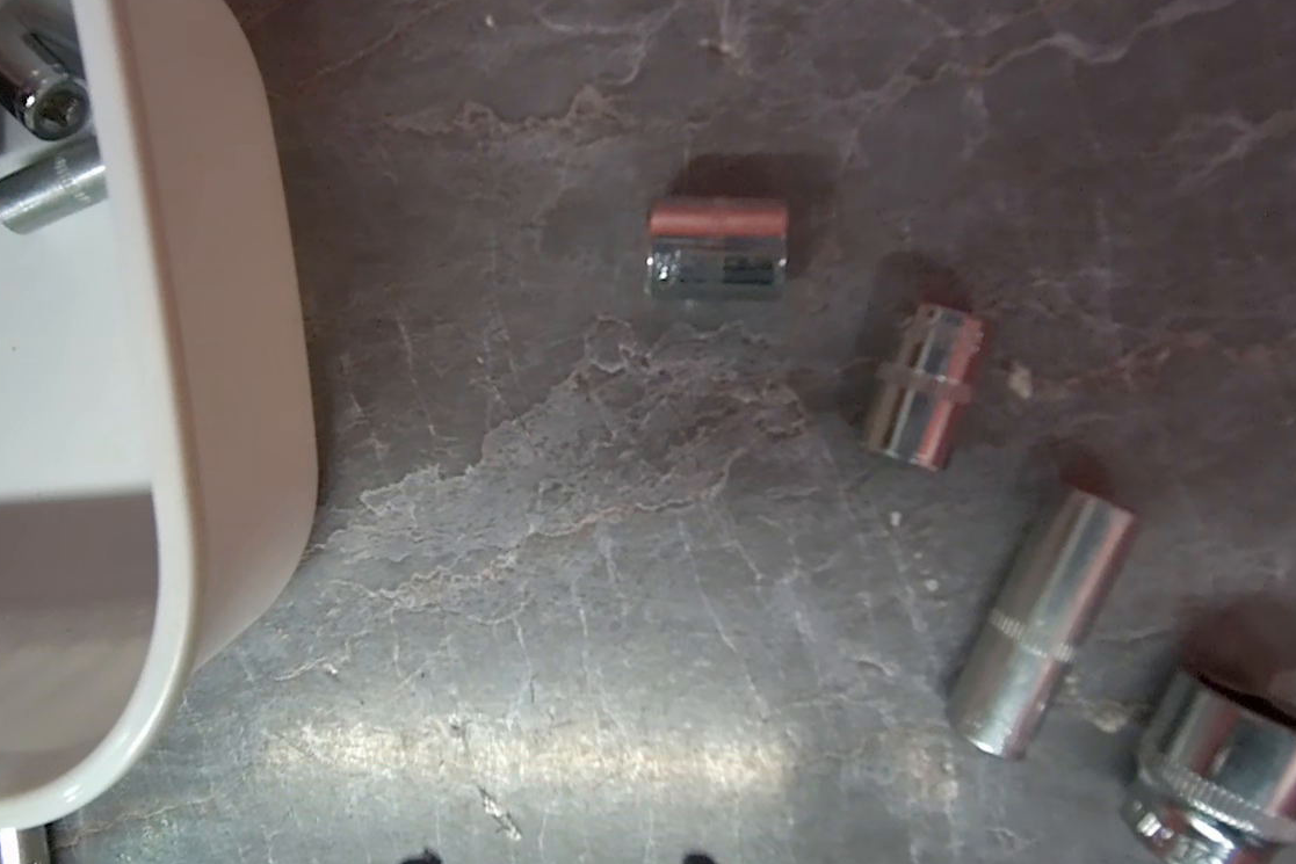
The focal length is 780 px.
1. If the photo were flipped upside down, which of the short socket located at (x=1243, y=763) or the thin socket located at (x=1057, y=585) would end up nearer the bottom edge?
the thin socket
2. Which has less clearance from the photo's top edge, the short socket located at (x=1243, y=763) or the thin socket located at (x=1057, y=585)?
the thin socket
